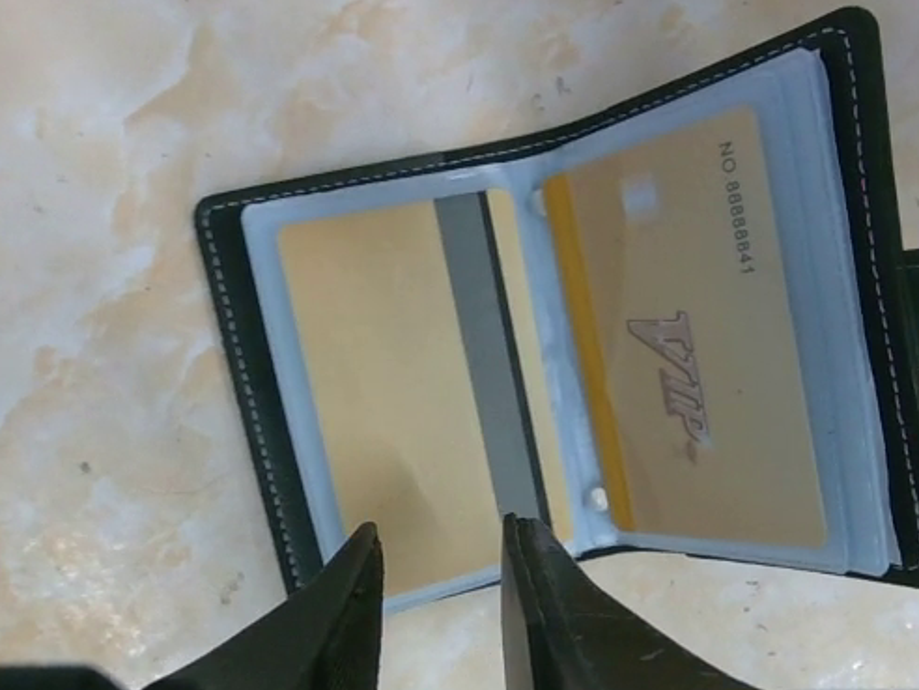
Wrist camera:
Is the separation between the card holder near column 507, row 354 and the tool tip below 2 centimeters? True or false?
false
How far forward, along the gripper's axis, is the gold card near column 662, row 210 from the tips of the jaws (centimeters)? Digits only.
5.4
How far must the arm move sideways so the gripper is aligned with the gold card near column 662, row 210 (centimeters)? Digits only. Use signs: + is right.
4.1
